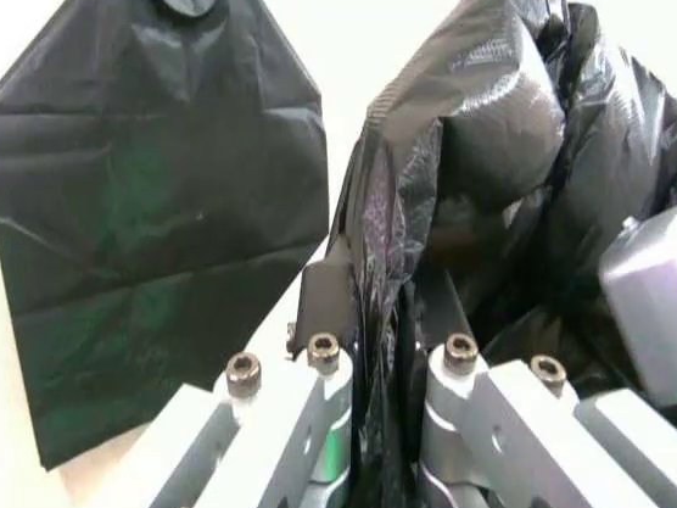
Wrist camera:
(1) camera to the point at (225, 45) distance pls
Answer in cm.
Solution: That's 36.4 cm.
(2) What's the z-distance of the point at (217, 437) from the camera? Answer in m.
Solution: Around 0.077 m.
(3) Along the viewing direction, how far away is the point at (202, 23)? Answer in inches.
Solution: It's roughly 13.7 in from the lens.
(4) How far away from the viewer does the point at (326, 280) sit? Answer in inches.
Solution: 4.3 in or so.
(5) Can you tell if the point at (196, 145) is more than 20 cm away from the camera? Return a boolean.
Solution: true
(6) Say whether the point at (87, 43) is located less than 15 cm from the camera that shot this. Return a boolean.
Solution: false
